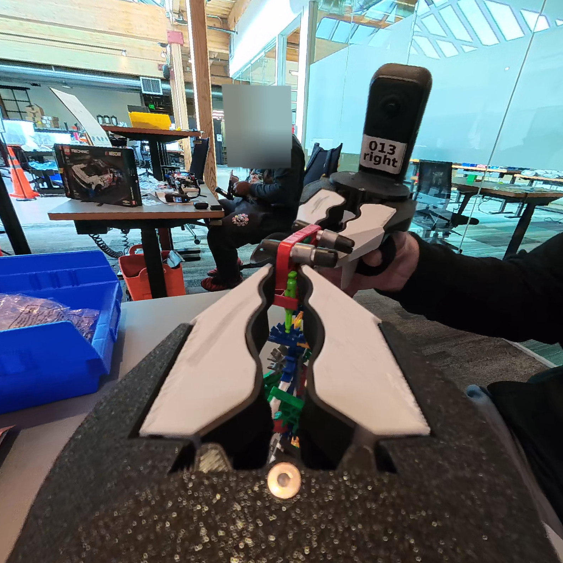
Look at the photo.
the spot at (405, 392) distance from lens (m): 0.069
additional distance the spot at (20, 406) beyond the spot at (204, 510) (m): 0.249
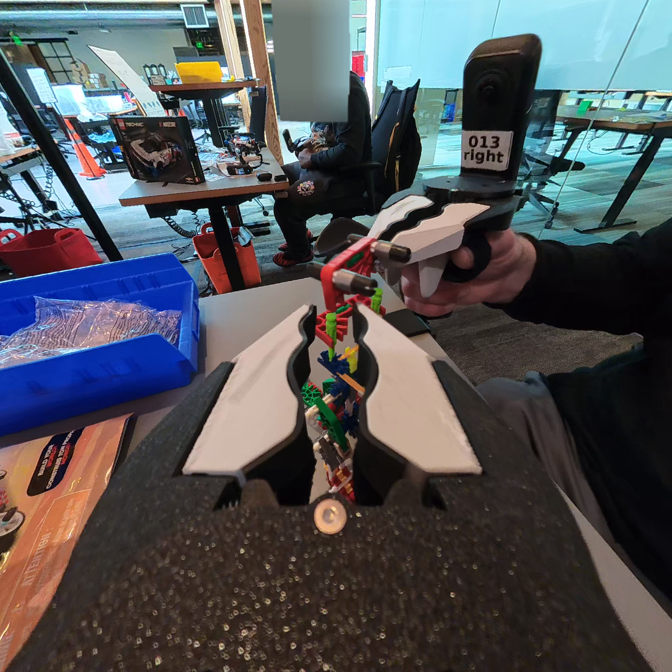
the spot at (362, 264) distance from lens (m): 0.159
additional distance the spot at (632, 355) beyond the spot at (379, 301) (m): 0.181
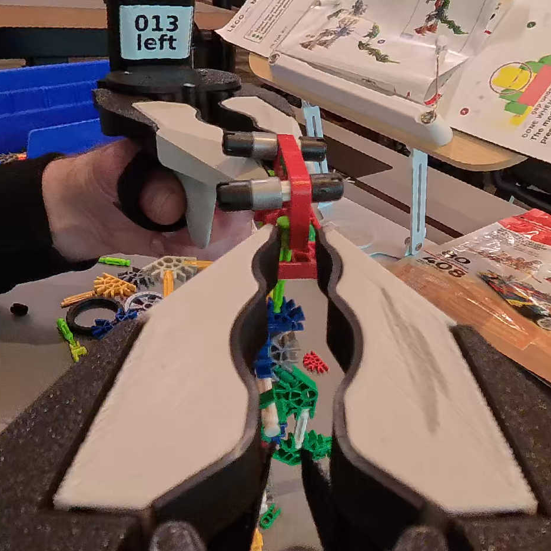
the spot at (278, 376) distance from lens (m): 0.208
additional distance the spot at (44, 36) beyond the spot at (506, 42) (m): 0.504
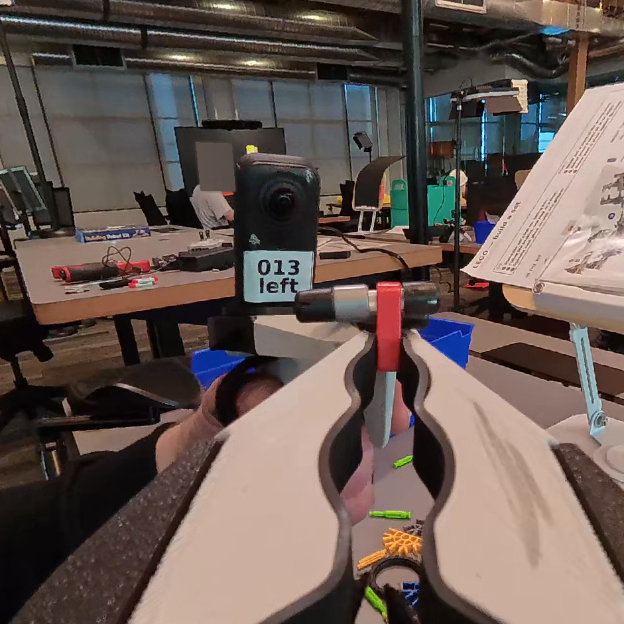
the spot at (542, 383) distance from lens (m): 0.710
